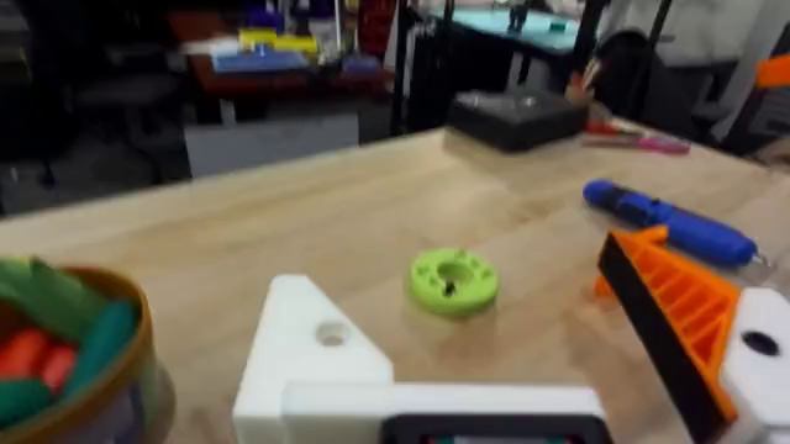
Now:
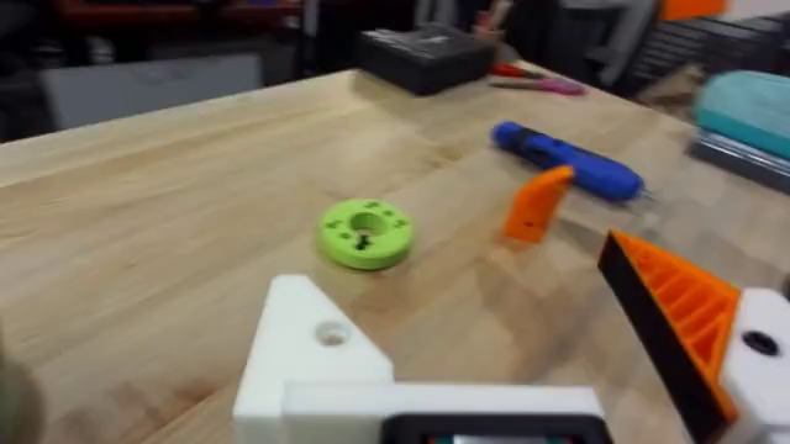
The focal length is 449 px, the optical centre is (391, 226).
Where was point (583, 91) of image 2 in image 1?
[685, 150]
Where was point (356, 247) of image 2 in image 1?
[442, 293]
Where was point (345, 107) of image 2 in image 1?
[435, 164]
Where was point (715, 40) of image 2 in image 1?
out of view
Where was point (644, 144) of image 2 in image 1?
[759, 206]
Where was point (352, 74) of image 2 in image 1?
[443, 134]
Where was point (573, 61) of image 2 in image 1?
[676, 118]
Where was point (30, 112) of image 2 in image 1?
[165, 165]
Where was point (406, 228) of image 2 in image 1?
[492, 279]
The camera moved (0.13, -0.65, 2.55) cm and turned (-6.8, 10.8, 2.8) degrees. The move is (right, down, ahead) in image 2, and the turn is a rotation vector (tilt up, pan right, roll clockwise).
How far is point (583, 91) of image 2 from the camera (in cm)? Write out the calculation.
Match in image 1: (685, 150)
Lens distortion: small
Without the rotation = (685, 150) rotated by (6.8, -10.8, -2.8) degrees = (577, 92)
Shift in x = 577 - 583 = -6 px, too small to triangulate
Estimated depth: about 86.9 cm
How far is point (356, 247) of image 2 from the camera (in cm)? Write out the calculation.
Match in image 1: (442, 293)
Lens distortion: small
Without the rotation = (442, 293) rotated by (6.8, -10.8, -2.8) degrees = (359, 238)
Shift in y = 238 - 247 = -9 px, too small to triangulate
Estimated depth: about 39.8 cm
